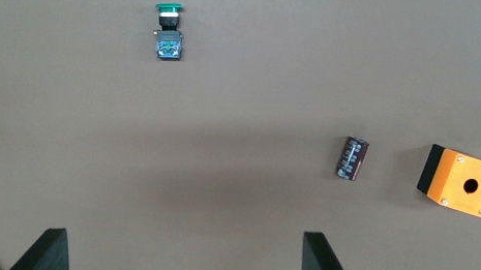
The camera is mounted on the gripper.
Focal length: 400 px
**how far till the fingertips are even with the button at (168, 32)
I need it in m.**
~0.421 metres

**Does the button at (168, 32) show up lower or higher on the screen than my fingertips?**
higher

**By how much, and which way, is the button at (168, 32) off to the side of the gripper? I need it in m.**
left by 0.053 metres

